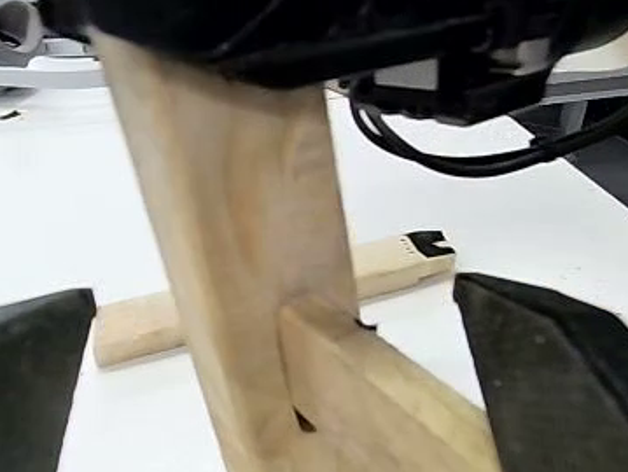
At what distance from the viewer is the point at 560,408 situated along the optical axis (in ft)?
0.229

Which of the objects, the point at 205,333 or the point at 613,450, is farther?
the point at 205,333

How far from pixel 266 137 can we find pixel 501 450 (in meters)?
0.065

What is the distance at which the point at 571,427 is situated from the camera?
2.67 inches

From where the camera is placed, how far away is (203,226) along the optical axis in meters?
0.098

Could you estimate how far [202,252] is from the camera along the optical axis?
10.0 centimetres

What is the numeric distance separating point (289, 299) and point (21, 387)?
0.193 ft

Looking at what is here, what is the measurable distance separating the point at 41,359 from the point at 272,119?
0.059 meters

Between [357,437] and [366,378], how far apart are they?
1.5cm

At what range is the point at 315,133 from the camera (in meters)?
0.109

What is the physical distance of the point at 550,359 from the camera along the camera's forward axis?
73 millimetres

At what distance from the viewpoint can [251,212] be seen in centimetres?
10.3

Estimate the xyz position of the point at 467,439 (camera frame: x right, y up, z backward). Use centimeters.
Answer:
(2.5, -3.4, -9.0)

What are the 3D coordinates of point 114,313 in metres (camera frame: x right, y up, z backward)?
(-0.122, -0.048, -0.309)

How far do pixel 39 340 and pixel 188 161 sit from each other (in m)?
0.039

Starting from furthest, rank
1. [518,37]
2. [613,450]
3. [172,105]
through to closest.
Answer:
[518,37] > [172,105] > [613,450]

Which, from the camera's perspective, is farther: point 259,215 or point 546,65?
point 546,65

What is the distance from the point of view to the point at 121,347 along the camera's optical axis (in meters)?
0.292

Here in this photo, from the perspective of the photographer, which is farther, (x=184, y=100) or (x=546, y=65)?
(x=546, y=65)

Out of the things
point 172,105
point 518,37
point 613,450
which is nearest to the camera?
point 613,450

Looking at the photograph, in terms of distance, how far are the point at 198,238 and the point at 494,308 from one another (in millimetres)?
52

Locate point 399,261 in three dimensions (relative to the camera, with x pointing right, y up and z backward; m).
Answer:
(0.055, -0.017, -0.361)

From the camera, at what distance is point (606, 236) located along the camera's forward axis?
0.430 meters
